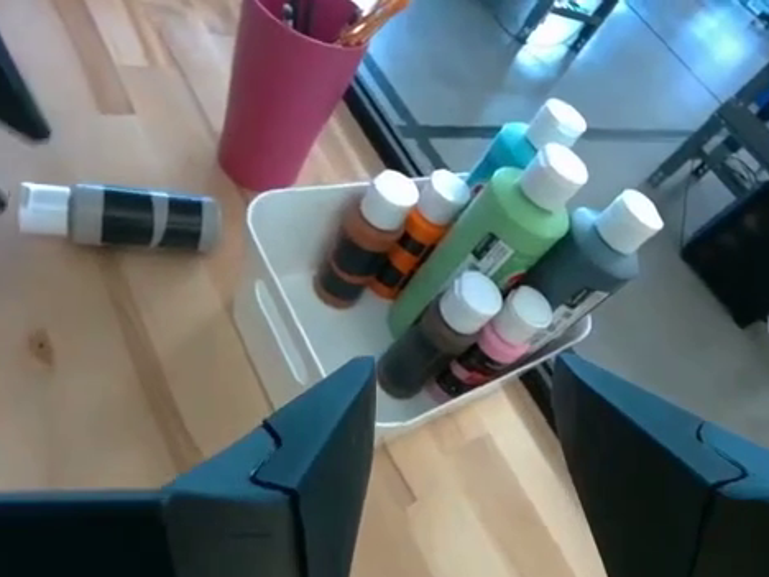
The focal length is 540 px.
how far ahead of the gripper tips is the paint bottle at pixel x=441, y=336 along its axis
Approximately 16.6 centimetres.
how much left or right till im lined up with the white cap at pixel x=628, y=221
9.3 centimetres right.
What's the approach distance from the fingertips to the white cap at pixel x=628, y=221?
17.3 centimetres.
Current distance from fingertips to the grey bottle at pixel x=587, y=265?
The fingertips are 19.3 centimetres from the grey bottle at pixel x=587, y=265.
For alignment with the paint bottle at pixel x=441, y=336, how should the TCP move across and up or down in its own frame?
To line the gripper up with the paint bottle at pixel x=441, y=336 in its own frame, it should move 0.3 centimetres left and 6.8 centimetres down.
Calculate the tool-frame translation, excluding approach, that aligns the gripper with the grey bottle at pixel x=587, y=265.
To center the grey bottle at pixel x=587, y=265 on the tool axis, the gripper moves 7.5 centimetres right and 3.1 centimetres down.
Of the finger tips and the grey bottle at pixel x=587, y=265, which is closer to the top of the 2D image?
The grey bottle at pixel x=587, y=265 is closer to the top edge than the finger tips.
